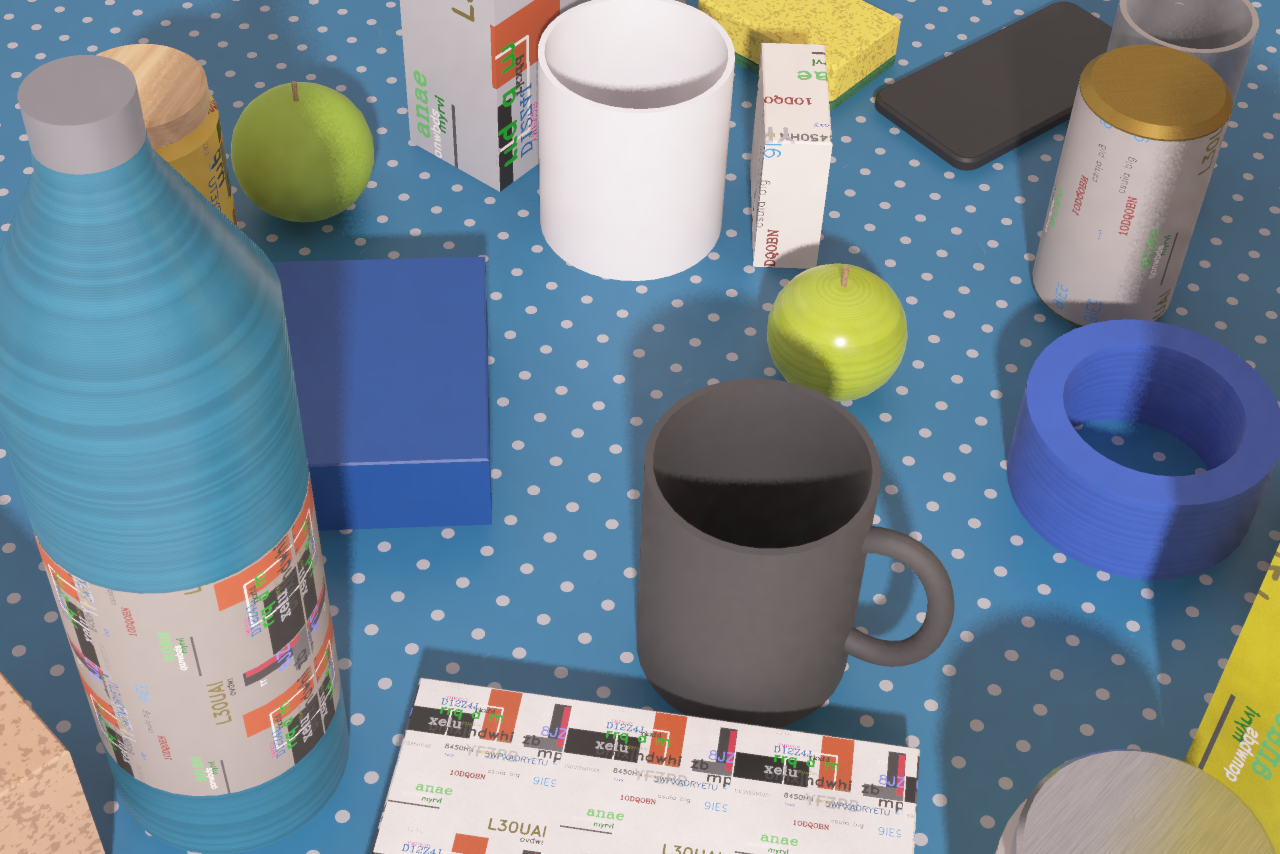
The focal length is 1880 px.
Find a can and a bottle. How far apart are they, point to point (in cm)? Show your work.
Can: at (1130, 184), depth ≈ 81.7 cm
Bottle: at (167, 475), depth ≈ 53.6 cm
Offset in the image plane ≈ 36.7 cm
Depth offset = 81.7 - 53.6 = 28.1 cm
Total distance = sqrt(offset in the image plane^2 + depth offset^2) = sqrt(36.7^2 + 28.1^2) = 46.2 cm
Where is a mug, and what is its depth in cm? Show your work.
Location: (633, 161)
Opposite edges: (539, 140), (727, 140)
Size in the image = 727 - 539 = 188 px
True size ≈ 8.7 cm
Depth = focal length * true size / size in the image = 1880 * 8.7 / 188 = 87.0 cm
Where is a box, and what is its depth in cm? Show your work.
Location: (790, 155)
Opposite edges: (781, 267), (801, 44)
Size in the image = sqrt((801 - 781)^2 + (267 - 44)^2) = 224 px
True size ≈ 10.6 cm
Depth = focal length * true size / size in the image = 1880 * 10.6 / 224 = 89.0 cm
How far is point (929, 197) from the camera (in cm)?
94.9
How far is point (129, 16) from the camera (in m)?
1.034
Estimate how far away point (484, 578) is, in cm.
77.6
